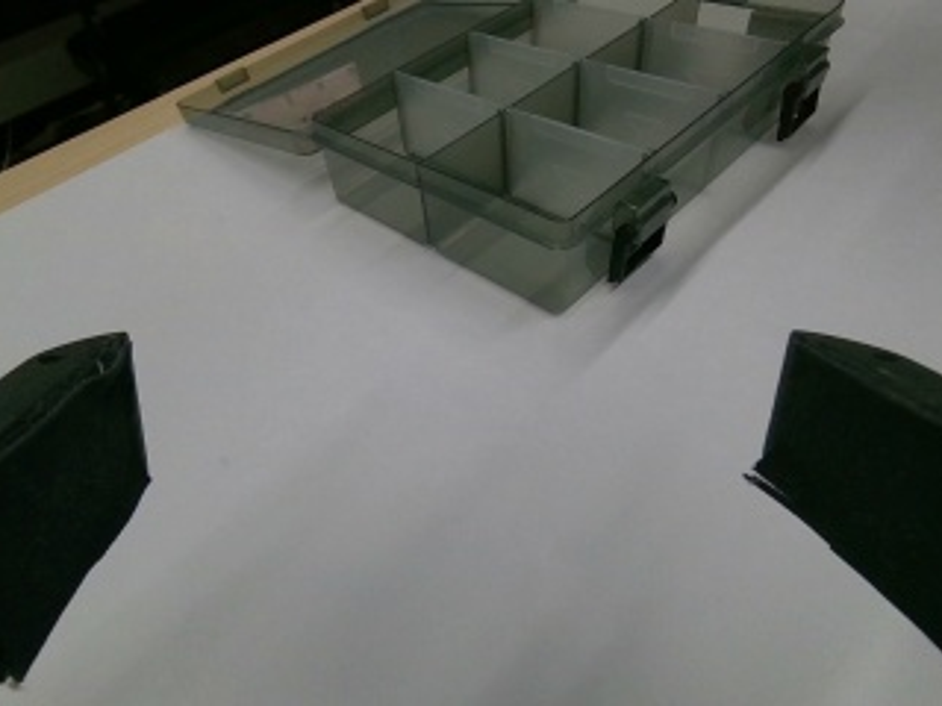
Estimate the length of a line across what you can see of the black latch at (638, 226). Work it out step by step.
Real size: about 3.5 cm
Edges: (617, 280), (656, 182)
Size in pixels = sqrt((656 - 617)^2 + (280 - 182)^2) = 105 px
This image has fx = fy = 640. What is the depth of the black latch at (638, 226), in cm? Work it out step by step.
Depth = focal length * real size / size in pixels = 640 * 3.5 / 105 = 21.3 cm
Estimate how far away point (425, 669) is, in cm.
15.2
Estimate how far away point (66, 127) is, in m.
1.73
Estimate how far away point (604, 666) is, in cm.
14.7
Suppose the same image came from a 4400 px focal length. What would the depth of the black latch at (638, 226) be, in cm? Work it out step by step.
Depth = focal length * real size / size in pixels = 4400 * 3.5 / 105 = 146.7 cm
